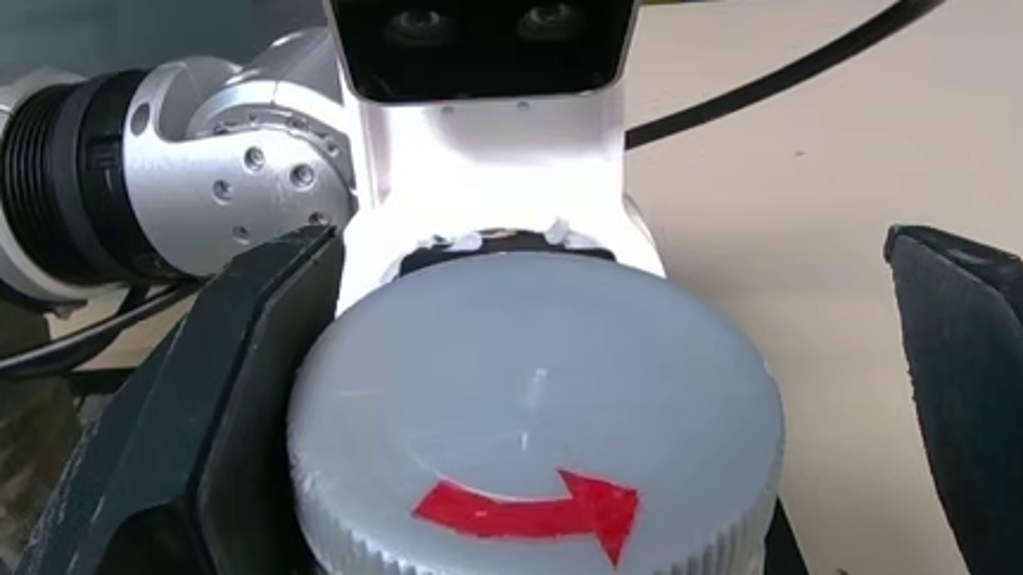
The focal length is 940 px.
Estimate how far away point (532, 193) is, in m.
0.185
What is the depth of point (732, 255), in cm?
42.7
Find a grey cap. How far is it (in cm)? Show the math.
Position in the image: (456, 490)
Edges: (290, 411), (776, 479)
Span in pixels = √((776 − 290)² + (479 − 411)²) = 491 px
Real span ≈ 5.1 cm
Depth = focal length × real span / span in pixels = 940 × 5.1 / 491 = 9.8 cm
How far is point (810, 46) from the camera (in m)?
0.611
